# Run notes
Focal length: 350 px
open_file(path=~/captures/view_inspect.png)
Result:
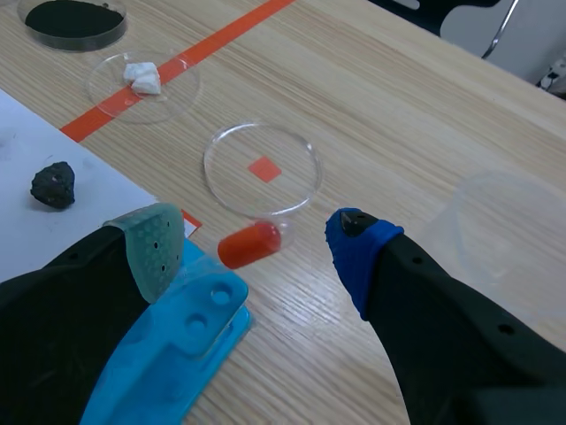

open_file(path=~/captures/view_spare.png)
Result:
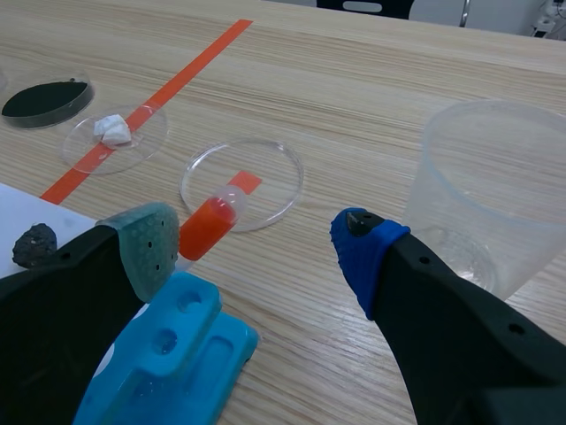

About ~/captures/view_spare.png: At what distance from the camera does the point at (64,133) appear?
Looks like 30.8 centimeters.

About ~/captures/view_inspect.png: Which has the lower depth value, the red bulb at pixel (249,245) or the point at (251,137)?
Going with the red bulb at pixel (249,245).

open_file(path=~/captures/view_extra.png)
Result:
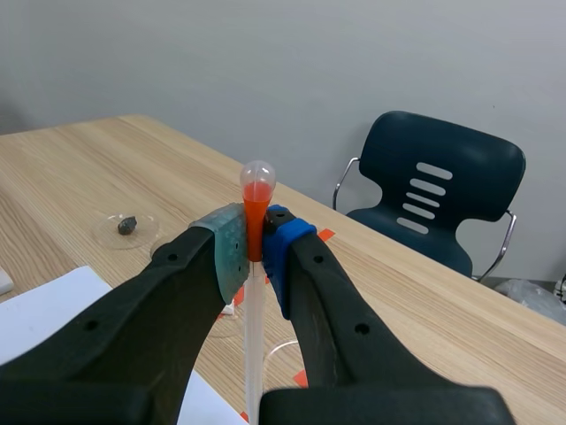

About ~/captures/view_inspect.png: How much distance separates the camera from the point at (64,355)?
8.3 centimeters or so.

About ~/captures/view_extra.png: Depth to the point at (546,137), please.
114.4 centimeters, roughly.

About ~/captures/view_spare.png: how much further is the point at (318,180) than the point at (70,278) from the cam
Looks like 17.9 centimeters.

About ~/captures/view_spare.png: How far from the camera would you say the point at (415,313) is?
Maybe 9.0 centimeters.

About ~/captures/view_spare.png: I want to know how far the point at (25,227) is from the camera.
Close to 24.4 centimeters.

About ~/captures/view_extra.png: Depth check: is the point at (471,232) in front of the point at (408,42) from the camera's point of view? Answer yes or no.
no

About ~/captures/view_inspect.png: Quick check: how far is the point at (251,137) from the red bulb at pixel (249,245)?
They're about 18.4 centimeters apart.

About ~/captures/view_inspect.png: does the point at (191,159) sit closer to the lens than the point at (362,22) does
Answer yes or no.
yes

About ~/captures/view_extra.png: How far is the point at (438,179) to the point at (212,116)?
75.8 centimeters

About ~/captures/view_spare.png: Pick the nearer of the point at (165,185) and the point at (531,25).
The point at (165,185) sits closer.

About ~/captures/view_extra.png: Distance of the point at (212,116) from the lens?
Close to 117.3 centimeters.

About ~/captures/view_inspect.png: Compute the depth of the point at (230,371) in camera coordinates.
19.4 centimeters.

